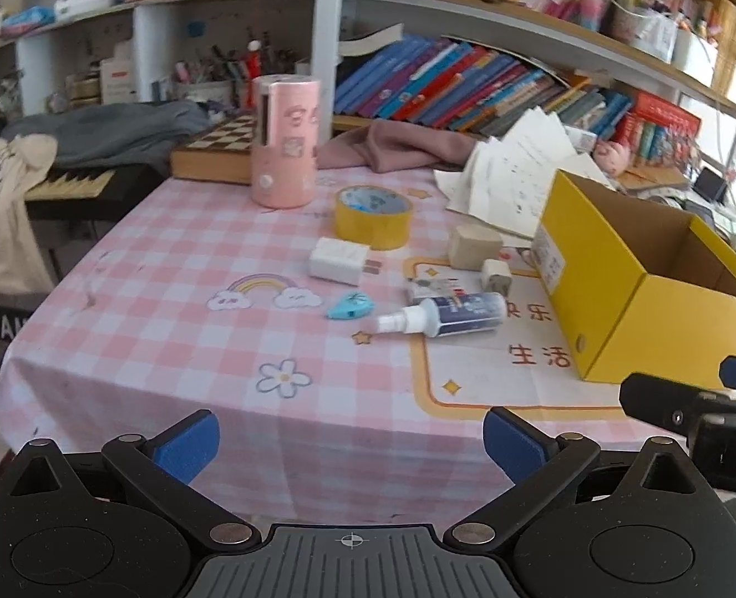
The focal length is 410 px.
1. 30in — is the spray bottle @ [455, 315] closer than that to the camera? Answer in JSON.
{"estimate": true}
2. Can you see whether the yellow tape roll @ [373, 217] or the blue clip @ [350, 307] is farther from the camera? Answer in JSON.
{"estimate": "yellow tape roll"}
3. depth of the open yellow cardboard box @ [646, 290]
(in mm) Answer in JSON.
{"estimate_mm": 265}
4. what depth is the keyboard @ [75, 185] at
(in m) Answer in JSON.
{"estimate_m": 0.516}
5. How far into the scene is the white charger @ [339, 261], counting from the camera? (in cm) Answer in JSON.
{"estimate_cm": 39.1}
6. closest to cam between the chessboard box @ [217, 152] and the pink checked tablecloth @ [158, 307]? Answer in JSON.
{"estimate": "pink checked tablecloth"}
